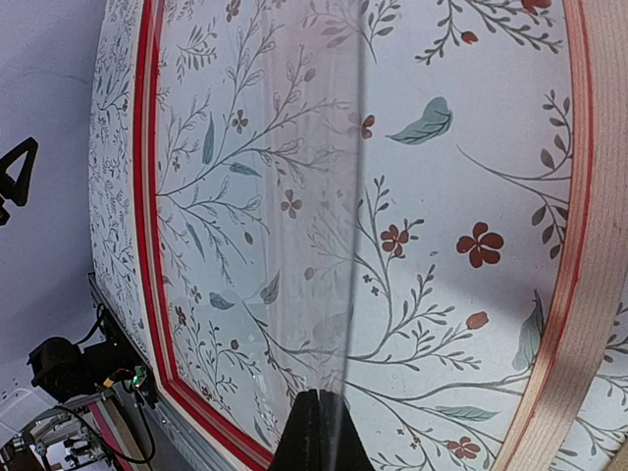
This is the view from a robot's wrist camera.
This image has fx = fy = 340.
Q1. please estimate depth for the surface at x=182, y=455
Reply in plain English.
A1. The z-distance from the camera to the surface at x=182, y=455 is 38.4 centimeters.

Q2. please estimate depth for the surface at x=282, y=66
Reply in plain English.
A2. The z-distance from the camera to the surface at x=282, y=66 is 15.8 centimeters.

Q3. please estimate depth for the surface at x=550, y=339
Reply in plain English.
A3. The z-distance from the camera to the surface at x=550, y=339 is 9.5 centimeters.

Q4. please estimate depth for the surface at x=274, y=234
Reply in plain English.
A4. The z-distance from the camera to the surface at x=274, y=234 is 18.0 centimeters.

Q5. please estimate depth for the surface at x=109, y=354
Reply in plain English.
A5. The z-distance from the camera to the surface at x=109, y=354 is 40.5 centimeters.

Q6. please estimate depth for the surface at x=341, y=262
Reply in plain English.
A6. The z-distance from the camera to the surface at x=341, y=262 is 15.3 centimeters.

